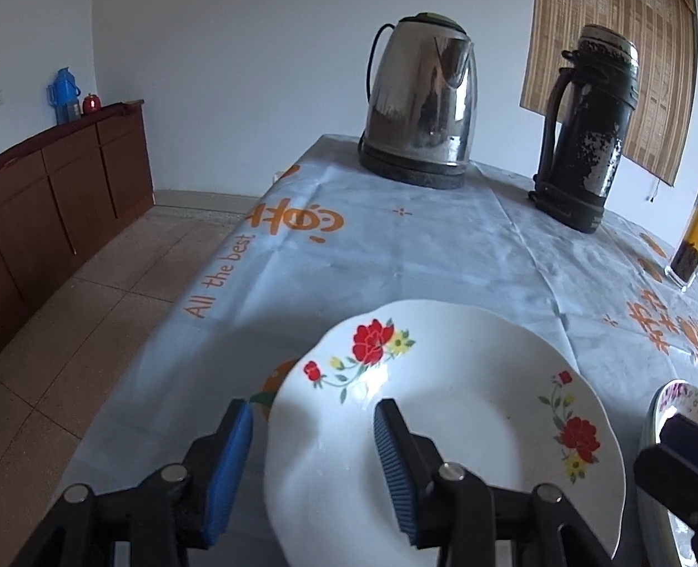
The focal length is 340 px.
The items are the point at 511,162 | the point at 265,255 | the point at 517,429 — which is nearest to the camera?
the point at 517,429

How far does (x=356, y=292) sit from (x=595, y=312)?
9.44 inches

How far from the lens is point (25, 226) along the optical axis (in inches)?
40.08

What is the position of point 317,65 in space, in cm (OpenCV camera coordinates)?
(-12.2, -111.3, 146.5)

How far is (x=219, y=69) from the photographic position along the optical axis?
1.512 m

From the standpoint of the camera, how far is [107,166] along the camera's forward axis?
151.0 cm

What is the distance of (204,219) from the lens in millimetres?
1948

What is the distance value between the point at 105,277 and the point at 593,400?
6.149ft

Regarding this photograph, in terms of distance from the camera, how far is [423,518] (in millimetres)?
62

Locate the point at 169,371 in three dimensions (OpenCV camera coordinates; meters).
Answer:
(-0.098, 0.047, 0.162)

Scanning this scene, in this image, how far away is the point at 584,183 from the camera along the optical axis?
399 millimetres

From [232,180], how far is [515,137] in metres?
1.630

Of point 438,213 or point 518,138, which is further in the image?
point 518,138

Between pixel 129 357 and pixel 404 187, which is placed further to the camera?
pixel 129 357

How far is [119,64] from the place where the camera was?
57.86 inches

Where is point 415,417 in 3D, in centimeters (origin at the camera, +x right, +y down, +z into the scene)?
(3.4, 6.6, 15.8)

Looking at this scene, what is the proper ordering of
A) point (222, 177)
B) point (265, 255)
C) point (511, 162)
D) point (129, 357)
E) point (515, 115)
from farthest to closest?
point (222, 177) → point (511, 162) → point (515, 115) → point (129, 357) → point (265, 255)

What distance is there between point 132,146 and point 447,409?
225.3cm

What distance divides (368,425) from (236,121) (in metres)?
1.947

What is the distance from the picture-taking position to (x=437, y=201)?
40.1 cm

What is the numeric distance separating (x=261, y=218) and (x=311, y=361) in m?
0.196

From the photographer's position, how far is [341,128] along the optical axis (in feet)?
5.421

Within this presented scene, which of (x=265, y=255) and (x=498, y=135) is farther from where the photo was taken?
(x=498, y=135)
